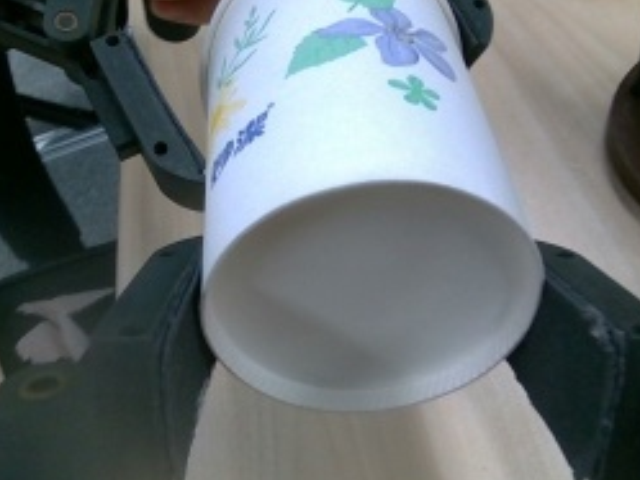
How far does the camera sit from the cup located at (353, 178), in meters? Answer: Looks like 0.063 m.
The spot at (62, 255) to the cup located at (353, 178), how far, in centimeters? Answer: ~49.3 cm
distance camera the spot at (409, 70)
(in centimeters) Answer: Its depth is about 7.8 cm.
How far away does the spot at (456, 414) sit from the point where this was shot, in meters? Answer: It's 0.175 m away.
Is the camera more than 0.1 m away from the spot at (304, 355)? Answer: Nope.
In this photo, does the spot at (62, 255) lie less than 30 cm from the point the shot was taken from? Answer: Nope.
